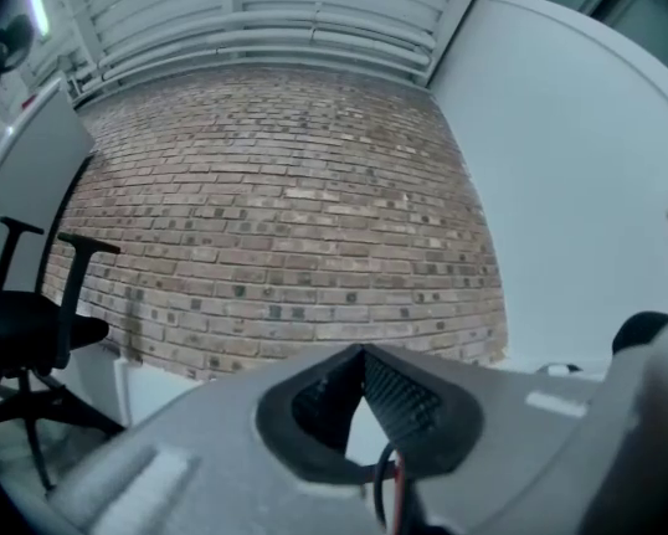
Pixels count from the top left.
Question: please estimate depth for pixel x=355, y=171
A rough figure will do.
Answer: The depth is 0.78 metres.

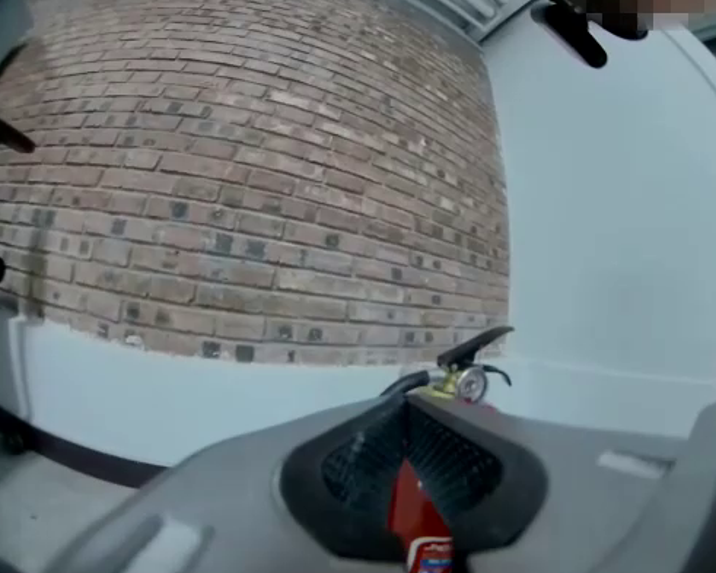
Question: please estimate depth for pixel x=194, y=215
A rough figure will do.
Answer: The depth is 0.44 metres.

